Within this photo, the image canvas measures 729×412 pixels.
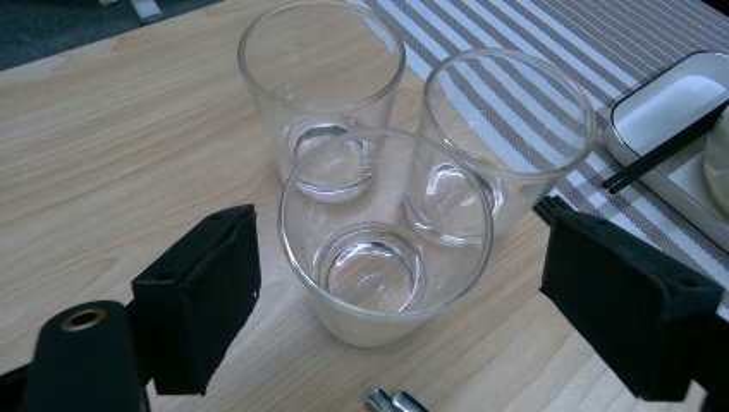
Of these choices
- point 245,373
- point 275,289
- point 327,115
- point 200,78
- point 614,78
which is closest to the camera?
point 327,115

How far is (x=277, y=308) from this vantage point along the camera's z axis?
19.2 centimetres

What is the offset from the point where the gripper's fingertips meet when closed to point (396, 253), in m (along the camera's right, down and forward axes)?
(0.008, 0.019, 0.097)

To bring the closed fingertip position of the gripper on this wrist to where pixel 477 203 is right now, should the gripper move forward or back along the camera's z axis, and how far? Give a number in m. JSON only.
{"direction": "forward", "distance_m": 0.027}

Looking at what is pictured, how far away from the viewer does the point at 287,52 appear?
0.191 m

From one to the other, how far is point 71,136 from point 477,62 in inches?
9.77

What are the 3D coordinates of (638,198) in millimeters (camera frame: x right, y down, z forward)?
(177, -5, 240)

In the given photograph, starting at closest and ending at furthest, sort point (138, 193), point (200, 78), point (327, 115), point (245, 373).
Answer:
point (327, 115)
point (245, 373)
point (138, 193)
point (200, 78)

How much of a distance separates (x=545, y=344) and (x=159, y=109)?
0.907 feet

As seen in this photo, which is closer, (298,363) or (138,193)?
(298,363)

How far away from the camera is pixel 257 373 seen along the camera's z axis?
0.177m

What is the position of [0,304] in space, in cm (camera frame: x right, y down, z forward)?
(-18.0, 4.9, 18.4)

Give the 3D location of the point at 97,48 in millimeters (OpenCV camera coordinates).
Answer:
(-198, -117, 273)

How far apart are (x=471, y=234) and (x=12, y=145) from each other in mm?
277

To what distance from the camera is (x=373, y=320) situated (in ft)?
0.386

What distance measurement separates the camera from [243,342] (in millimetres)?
183

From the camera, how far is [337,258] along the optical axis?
0.207m

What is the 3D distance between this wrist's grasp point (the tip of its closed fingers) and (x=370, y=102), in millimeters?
64

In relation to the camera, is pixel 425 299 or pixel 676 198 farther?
pixel 676 198

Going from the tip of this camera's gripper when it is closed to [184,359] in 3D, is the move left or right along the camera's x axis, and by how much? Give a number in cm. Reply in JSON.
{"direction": "left", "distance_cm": 4.3}

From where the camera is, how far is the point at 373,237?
21.4cm

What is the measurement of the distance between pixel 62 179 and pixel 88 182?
1.5 centimetres

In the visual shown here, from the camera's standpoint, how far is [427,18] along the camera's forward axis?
0.315 meters

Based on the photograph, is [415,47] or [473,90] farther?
[415,47]

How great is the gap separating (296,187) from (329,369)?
98 millimetres

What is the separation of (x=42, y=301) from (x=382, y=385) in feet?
0.574

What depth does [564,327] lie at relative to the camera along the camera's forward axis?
197 millimetres
